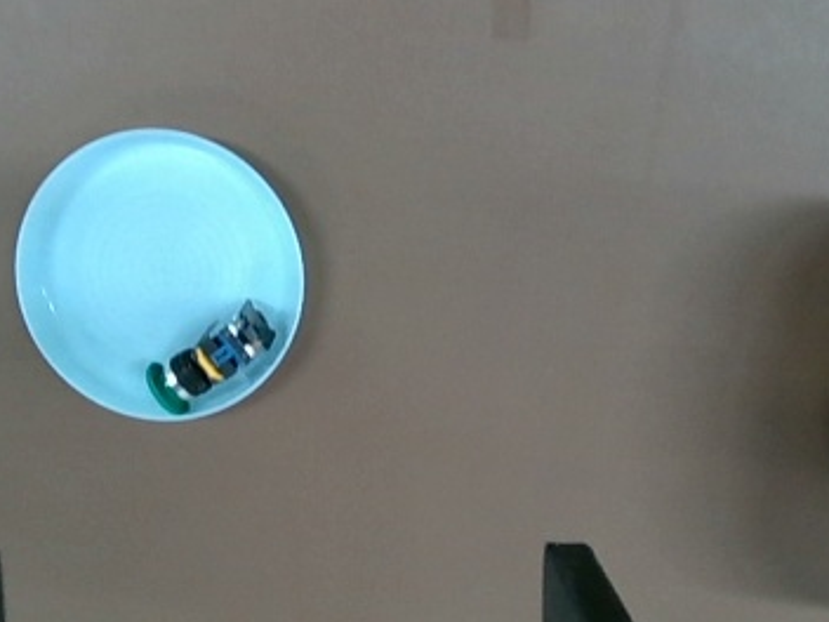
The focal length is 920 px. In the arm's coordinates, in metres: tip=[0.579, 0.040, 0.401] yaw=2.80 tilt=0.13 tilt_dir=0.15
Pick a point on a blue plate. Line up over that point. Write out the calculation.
Blue plate: at (154, 229)
Going straight down, the gripper lands at: (394, 221)
Error right in the picture ≈ -0.152 m
Error up in the picture ≈ -0.005 m
Picture right, in the arm's axes = (cos(yaw), sin(yaw)) = (cos(2.80), sin(2.80)) = (-0.942, 0.335)
Picture up, in the arm's axes = (-sin(yaw), cos(yaw)) = (-0.335, -0.942)
Move = error right × picture right + error up × picture up = -0.152 × (-0.942, 0.335) + (-0.005) × (-0.335, -0.942) = (0.145, -0.046) m
Target = tip + move = (0.579, 0.040) + (0.145, -0.046) = (0.724, -0.006) m
Distance to move = √(0.145² + (-0.046)²) = 0.152 m
Already lined up (within 0.02 m)? 0.152 ≥ 0.02, so no
